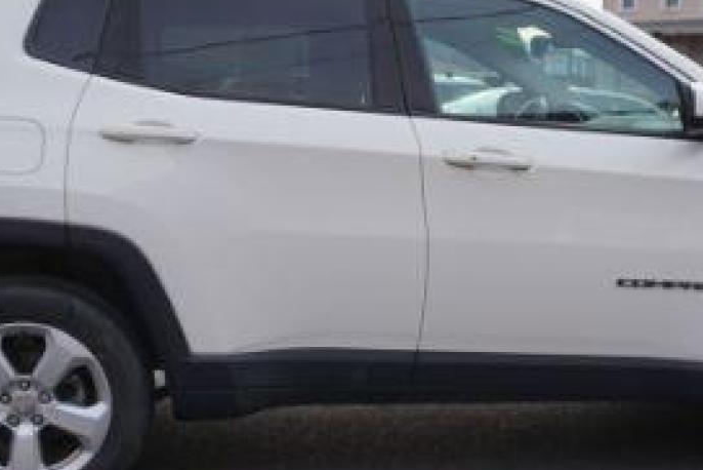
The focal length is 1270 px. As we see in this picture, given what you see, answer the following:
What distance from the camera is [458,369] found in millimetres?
4413

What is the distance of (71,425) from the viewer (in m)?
4.22

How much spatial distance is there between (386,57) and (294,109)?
389 millimetres

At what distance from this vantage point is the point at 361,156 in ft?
14.0

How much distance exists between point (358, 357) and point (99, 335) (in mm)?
870

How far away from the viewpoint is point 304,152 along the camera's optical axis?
424 cm

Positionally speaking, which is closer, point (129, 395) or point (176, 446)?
point (129, 395)

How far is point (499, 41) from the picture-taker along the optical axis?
4499 millimetres

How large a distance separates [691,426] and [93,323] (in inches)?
109

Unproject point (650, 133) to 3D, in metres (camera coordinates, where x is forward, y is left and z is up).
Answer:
(4.45, -1.05, 0.35)

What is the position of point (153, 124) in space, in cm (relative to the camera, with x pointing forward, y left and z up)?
(419, 65, 36)

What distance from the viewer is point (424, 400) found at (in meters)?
4.49

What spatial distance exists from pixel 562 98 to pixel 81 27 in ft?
5.46

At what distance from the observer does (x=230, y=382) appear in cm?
430

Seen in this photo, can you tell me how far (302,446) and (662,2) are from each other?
4462cm

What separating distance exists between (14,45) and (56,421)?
1.24 meters

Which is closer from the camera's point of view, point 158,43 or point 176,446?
point 158,43

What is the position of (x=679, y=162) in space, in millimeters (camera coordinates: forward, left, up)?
(4423, -1148, 252)

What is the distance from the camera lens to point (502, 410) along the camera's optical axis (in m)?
5.79

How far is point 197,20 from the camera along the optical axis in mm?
4371
